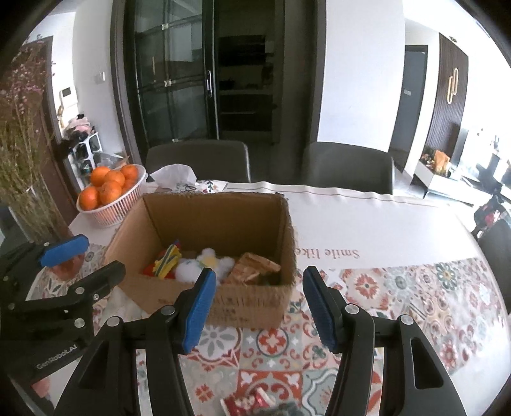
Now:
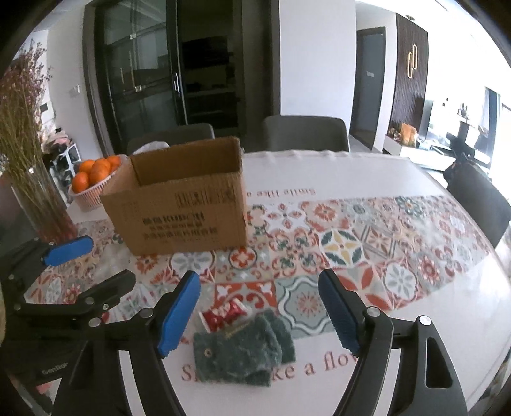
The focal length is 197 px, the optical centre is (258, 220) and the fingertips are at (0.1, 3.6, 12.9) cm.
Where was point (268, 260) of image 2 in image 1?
[300, 348]
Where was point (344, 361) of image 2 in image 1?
out of view
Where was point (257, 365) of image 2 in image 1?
out of view
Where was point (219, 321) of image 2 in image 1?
[241, 412]
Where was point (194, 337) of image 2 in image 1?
out of view
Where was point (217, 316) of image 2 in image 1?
[240, 408]
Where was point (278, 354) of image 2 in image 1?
out of view
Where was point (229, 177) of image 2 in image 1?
[278, 290]
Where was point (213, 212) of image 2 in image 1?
[248, 310]
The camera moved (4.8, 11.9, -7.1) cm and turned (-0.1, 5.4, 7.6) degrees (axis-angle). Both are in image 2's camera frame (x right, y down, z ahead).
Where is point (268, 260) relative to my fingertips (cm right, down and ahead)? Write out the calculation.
Same point in image 1: (300, 348)
Lens distortion: too large to triangulate
Estimated depth ≈ 32.8 cm
Right of the camera = (x - centre x) × depth / focal length = (268 - 258) × 32.8 / 197 = 1.7 cm
Down from the camera = (y - centre y) × depth / focal length = (260 - 220) × 32.8 / 197 = 6.7 cm
From the fingertips = (right, down, depth) - fingertips = (1.7, 6.7, 32.8) - (0.1, 3.6, 12.9) = (1.6, 3.1, 19.9) cm
Would closing now pinch that exact spot? no
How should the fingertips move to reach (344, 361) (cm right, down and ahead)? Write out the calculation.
Same point in image 1: out of view, so can't triangulate
Estimated depth ≈ 19.5 cm
Right of the camera ≈ 11.5 cm
Down from the camera ≈ 18.7 cm
From the fingertips = (right, down, depth) - fingertips = (11.5, 18.7, 19.5) - (0.1, 3.6, 12.9) = (11.4, 15.1, 6.6) cm
Would closing now pinch that exact spot? no
